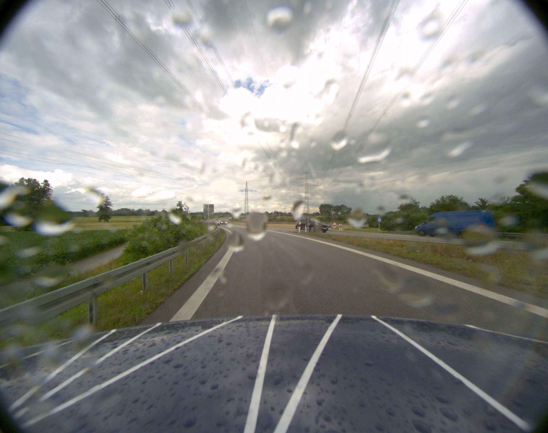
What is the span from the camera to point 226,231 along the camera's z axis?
2300cm

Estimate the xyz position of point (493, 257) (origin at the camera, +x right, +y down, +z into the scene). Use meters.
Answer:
(8.45, 1.50, 7.43)

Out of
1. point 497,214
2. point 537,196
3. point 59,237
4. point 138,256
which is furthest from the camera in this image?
point 59,237

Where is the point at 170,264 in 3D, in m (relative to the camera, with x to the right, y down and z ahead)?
(-2.85, 1.24, 5.25)

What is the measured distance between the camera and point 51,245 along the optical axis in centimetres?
2654

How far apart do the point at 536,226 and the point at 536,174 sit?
7.70 metres

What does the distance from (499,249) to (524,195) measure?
2609cm

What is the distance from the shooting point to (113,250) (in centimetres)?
3071

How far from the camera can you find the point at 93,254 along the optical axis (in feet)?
88.4

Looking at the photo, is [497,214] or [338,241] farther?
[497,214]

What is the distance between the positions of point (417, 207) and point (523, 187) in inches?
2014

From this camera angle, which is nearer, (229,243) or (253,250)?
(253,250)

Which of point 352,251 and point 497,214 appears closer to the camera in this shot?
point 352,251

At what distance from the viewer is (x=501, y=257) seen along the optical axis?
7337 millimetres

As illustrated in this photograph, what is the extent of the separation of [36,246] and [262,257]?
36.7m

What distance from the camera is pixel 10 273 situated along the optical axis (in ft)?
54.7

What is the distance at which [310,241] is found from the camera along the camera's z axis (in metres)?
12.2

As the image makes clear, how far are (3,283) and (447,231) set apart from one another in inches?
1570

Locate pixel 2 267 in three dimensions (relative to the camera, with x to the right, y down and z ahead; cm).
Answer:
(-2241, 401, 1584)

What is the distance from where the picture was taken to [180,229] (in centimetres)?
1174

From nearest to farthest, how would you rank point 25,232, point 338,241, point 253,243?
point 338,241 < point 253,243 < point 25,232

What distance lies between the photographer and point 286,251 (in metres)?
8.80

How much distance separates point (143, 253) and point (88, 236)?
40876mm
